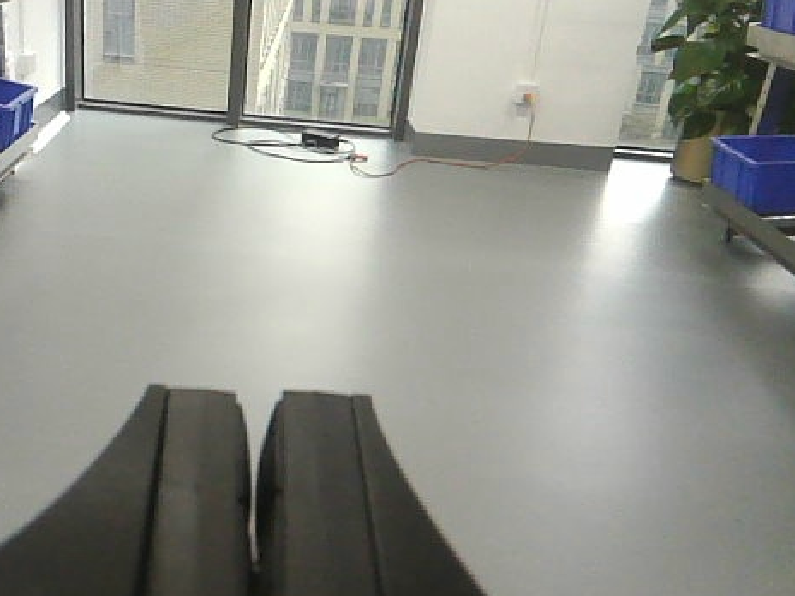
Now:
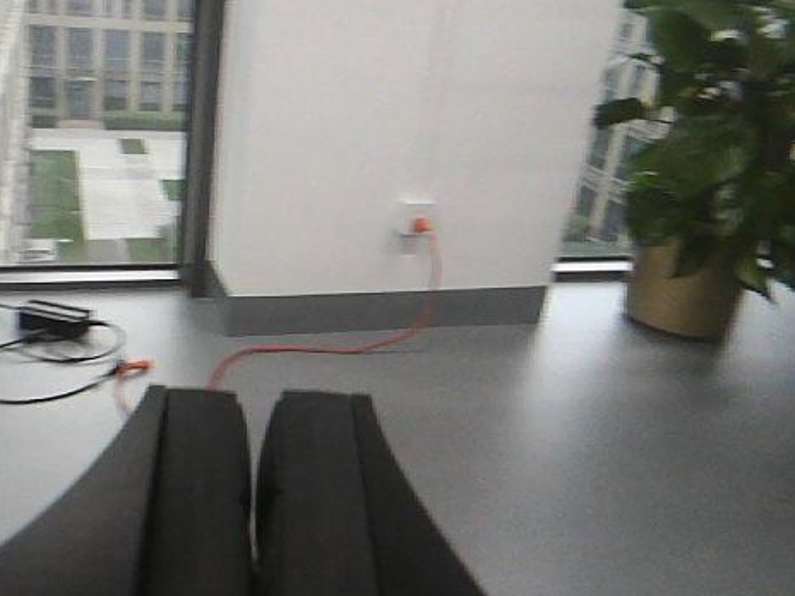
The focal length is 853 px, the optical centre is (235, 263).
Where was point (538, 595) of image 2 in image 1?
[541, 591]
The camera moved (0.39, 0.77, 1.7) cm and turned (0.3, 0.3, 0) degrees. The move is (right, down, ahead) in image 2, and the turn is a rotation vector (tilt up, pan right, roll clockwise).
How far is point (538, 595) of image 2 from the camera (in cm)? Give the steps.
Match in image 1: (541, 591)
Lens distortion: small
With the camera's turn undone = (541, 591) rotated by (-0.3, -0.3, 0) degrees = (537, 596)
Disparity in x = 537 − 538 = -1 px, too small to triangulate
Estimated depth ≈ 135.5 cm
